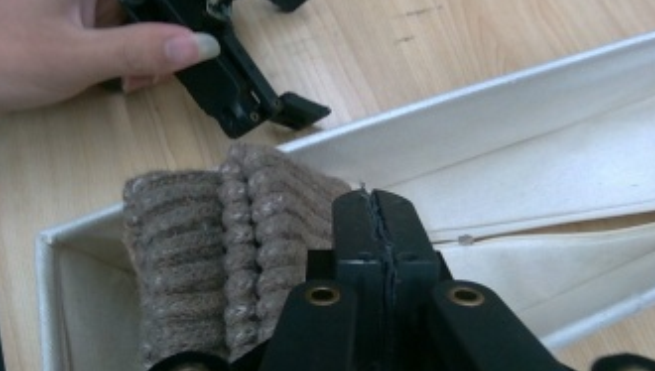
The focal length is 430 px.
The camera is separated from the brown knitted roll at column 209, row 248 by 13.1 cm.
A string stretched from pixel column 231, row 181 to the brown knitted roll at column 209, row 248 would measure 2.2 cm.
The camera depth at pixel column 231, row 181 is 13.7 cm.
Comparing pixel column 388, row 185 with the white box at column 548, row 100, the nearer to the camera is the white box at column 548, row 100.
The range from the camera to pixel column 431, row 127 is 20.5 cm.
